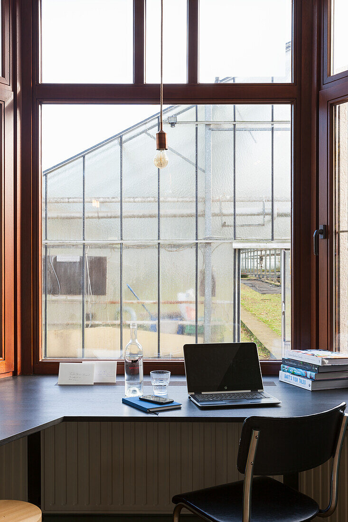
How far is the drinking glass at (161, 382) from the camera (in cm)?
185.4
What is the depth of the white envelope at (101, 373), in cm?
212.3
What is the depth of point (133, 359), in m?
1.903
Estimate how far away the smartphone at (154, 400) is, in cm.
172.9
